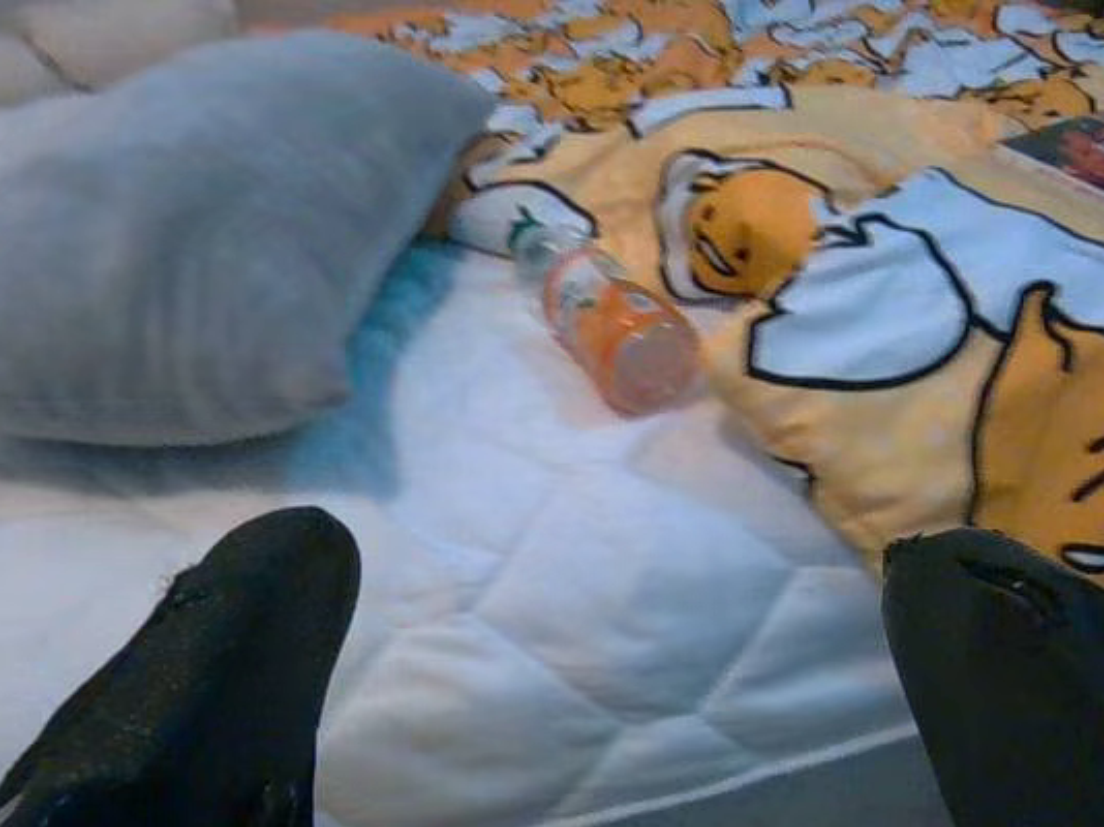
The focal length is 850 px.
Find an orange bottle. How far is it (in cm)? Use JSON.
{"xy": [608, 323], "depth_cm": 42.8}
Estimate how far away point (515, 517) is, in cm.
39.7
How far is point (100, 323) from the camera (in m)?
0.365
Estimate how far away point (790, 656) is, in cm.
38.4
